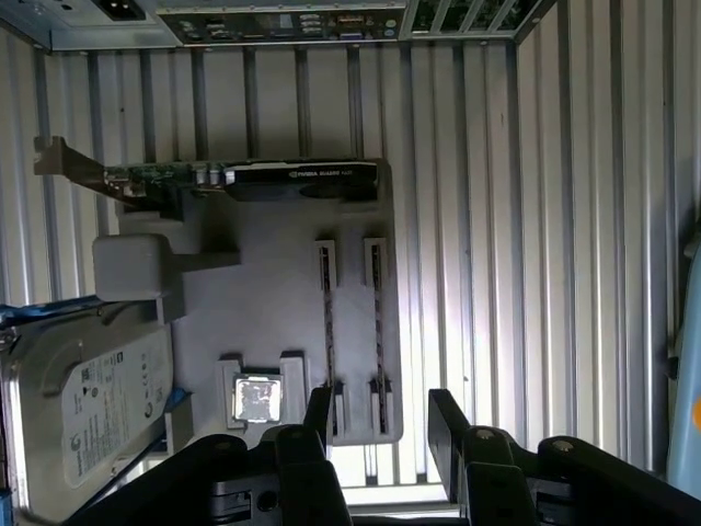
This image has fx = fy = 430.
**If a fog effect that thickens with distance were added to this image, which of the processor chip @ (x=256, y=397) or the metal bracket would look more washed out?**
The processor chip

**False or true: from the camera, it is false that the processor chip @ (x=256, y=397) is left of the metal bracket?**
True

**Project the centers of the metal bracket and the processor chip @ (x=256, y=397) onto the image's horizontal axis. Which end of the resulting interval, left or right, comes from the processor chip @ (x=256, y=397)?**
Right

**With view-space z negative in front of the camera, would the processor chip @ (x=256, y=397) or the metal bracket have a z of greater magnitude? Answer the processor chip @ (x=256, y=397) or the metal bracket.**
The processor chip

